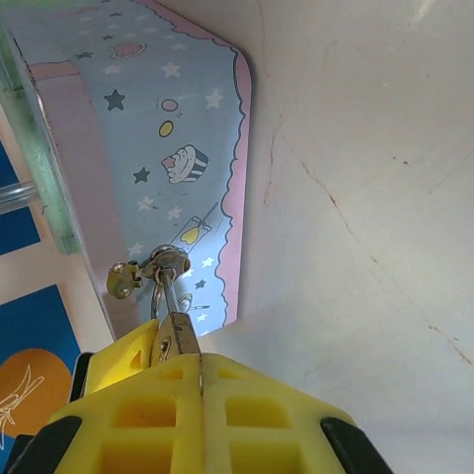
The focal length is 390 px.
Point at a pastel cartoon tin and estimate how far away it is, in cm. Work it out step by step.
Pixel: (168, 149)
Endpoints: (62, 183), (249, 118)
Span in the image = sqrt((249 - 62)^2 + (183 - 118)^2) = 198 px
Actual span ≈ 7.4 cm
Distance from the camera = focal length * actual span / span in the image = 390 * 7.4 / 198 = 14.6 cm
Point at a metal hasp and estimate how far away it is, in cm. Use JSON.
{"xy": [165, 263], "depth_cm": 17.2}
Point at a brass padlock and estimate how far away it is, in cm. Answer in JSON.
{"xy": [182, 334], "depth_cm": 13.3}
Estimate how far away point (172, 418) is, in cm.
7.3
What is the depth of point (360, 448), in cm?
5.7
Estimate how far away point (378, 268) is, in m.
0.119
